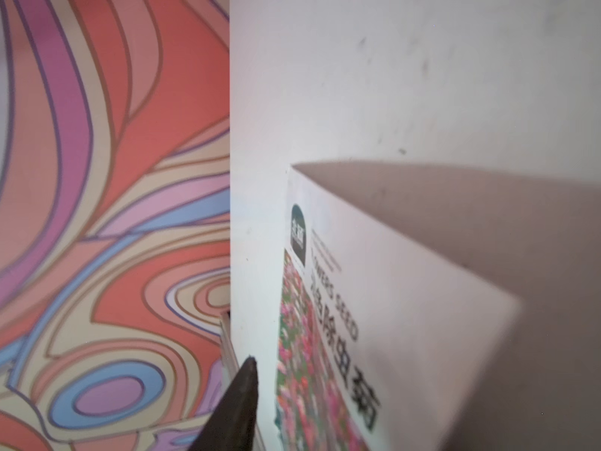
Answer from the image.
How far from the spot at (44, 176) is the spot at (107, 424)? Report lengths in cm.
Around 32.0 centimeters

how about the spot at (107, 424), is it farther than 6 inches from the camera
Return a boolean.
True

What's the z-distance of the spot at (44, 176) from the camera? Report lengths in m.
Around 0.236 meters

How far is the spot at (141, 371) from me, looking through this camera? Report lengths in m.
Around 0.346 meters

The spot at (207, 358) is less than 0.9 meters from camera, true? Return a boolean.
True

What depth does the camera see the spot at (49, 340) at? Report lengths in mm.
Around 284 millimeters

